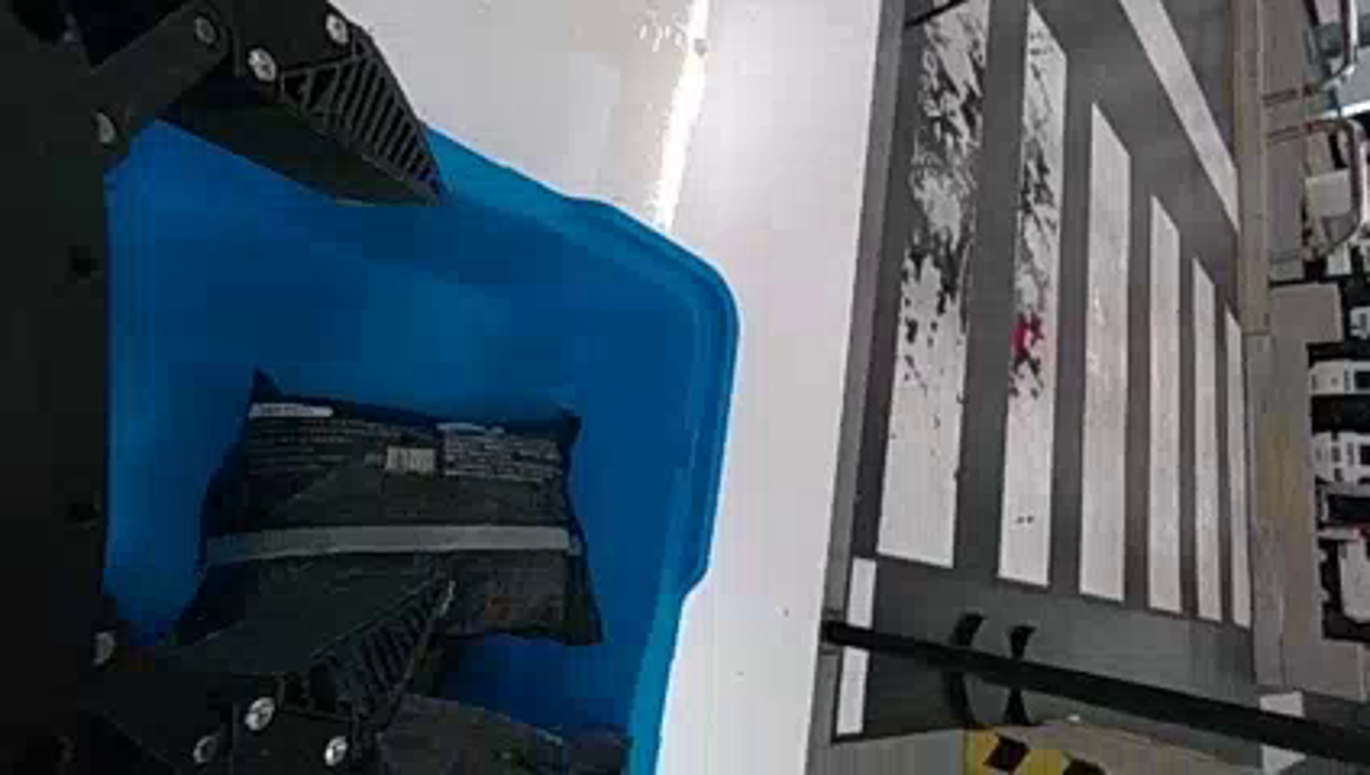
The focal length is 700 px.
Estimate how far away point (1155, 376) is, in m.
3.600
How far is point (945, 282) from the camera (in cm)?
213.8
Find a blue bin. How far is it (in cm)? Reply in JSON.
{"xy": [502, 305], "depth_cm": 28.6}
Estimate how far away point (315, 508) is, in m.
0.203
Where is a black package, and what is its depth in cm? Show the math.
Position in the image: (360, 492)
Opposite edges: (206, 508), (571, 511)
Apparent span = sqrt((571 - 206)**2 + (511 - 508)**2) = 365 px
Physical span ~ 11.3 cm
Distance = focal length * physical span / apparent span = 700 * 11.3 / 365 = 21.7 cm
